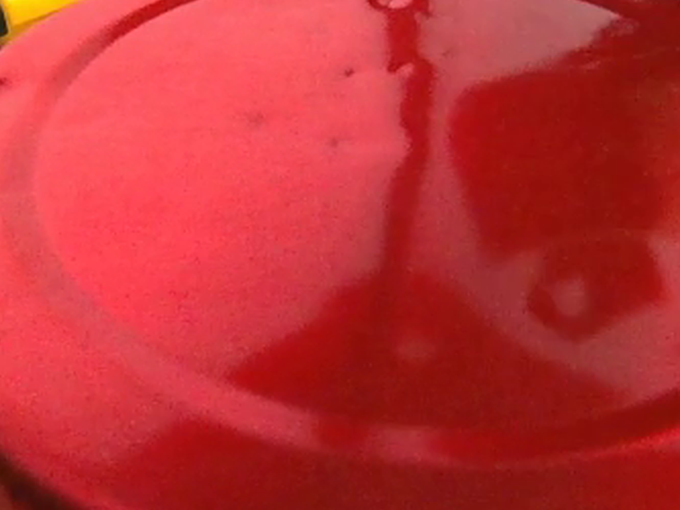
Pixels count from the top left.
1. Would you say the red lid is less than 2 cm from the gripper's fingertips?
no
